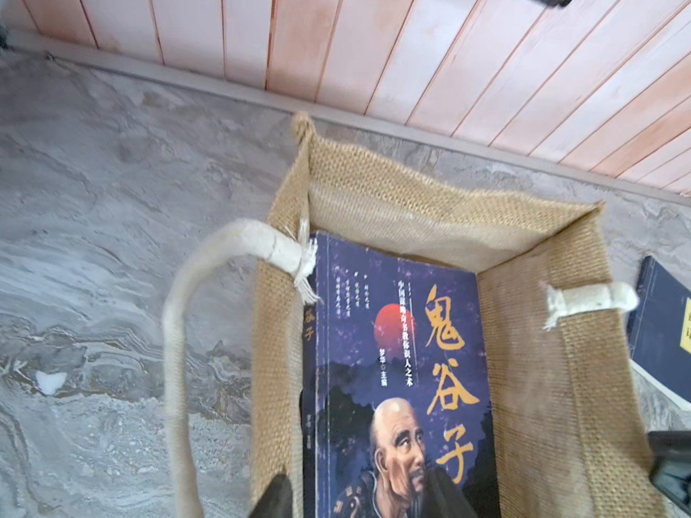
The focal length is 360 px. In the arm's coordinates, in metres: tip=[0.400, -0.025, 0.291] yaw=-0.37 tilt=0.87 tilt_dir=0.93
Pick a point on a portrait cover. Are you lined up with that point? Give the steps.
Portrait cover: pixel (410, 342)
Going straight down, the gripper lands at: (272, 442)
Offset right in the picture ≈ 0.073 m
Offset up in the picture ≈ 0.063 m
Picture right, in the arm's axes = (cos(yaw), sin(yaw)) = (cos(-0.37), sin(-0.37)) = (0.932, -0.362)
Picture up, in the arm's axes = (-sin(yaw), cos(yaw)) = (0.362, 0.932)
Move = offset right * picture right + offset up * picture up = 0.073 * (0.932, -0.362) + 0.063 * (0.362, 0.932) = (0.091, 0.032) m
New position = tip + move = (0.400, -0.025) + (0.091, 0.032) = (0.491, 0.007) m
Distance to move = sqrt(0.091^2 + 0.032^2) = 0.096 m
Lined up (within 0.02 m)? 0.096 >= 0.02, so no
